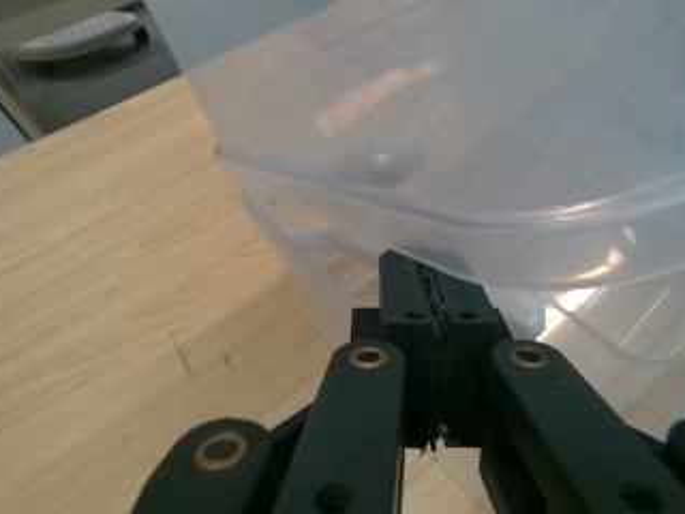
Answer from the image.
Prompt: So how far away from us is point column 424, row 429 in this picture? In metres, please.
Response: It's roughly 0.082 meters from the lens.

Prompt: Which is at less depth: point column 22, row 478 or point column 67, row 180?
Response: Point column 22, row 478 is nearer.

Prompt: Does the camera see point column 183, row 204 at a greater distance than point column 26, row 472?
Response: Yes

